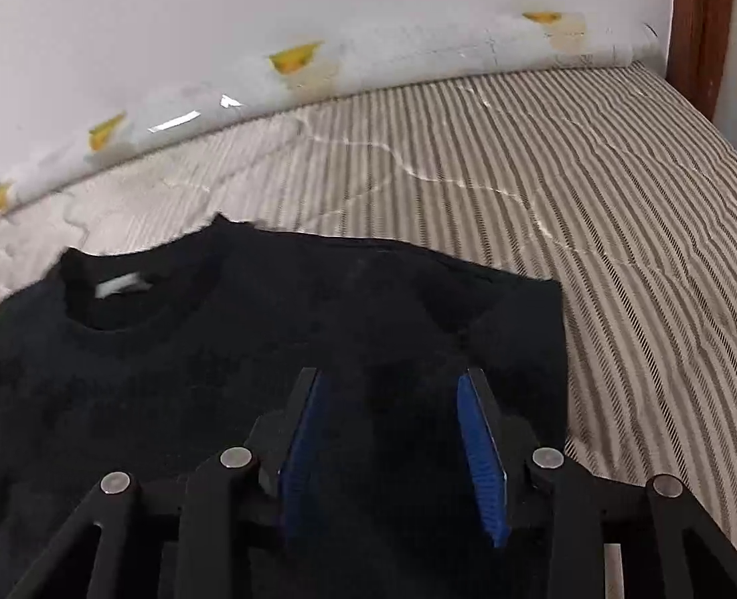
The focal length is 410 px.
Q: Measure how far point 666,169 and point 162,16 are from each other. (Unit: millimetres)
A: 482 mm
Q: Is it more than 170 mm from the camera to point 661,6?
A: Yes
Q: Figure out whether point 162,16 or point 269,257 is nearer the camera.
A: Point 269,257
